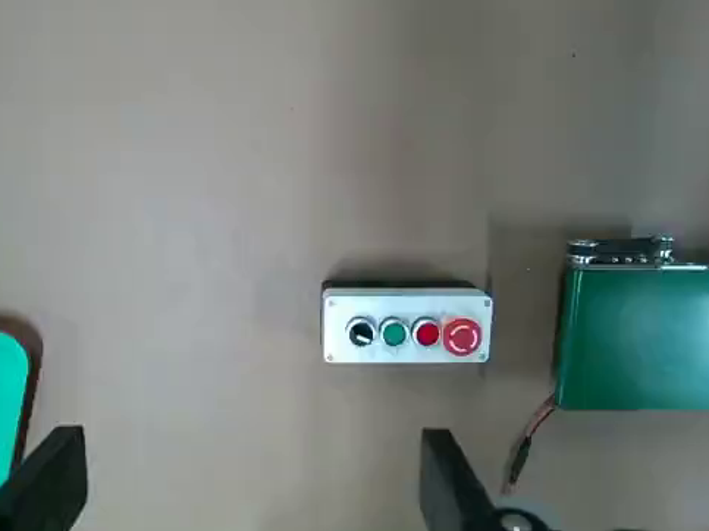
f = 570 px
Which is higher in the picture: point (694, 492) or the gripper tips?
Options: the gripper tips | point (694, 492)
the gripper tips
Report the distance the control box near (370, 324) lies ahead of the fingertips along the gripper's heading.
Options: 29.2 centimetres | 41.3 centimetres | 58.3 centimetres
41.3 centimetres
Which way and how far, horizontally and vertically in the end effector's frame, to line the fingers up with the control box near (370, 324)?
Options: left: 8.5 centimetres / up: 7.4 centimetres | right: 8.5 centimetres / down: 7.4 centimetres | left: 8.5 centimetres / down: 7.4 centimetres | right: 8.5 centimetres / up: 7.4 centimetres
right: 8.5 centimetres / down: 7.4 centimetres
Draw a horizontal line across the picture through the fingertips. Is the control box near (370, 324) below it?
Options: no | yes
no
